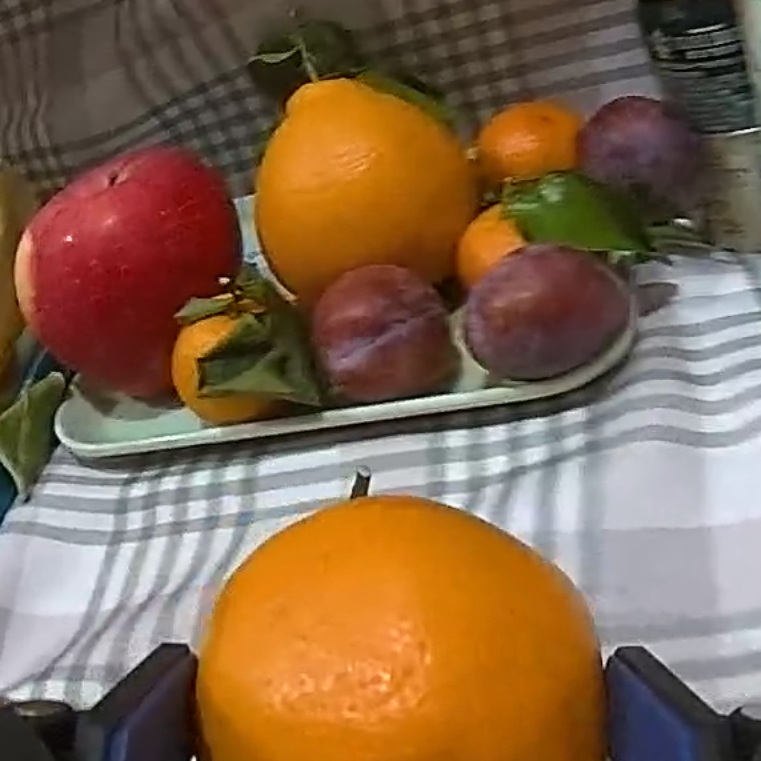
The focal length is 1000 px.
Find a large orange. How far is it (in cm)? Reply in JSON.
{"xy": [397, 709], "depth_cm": 11.6}
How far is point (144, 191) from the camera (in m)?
0.291
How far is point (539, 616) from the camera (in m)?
0.128
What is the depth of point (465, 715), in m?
0.117
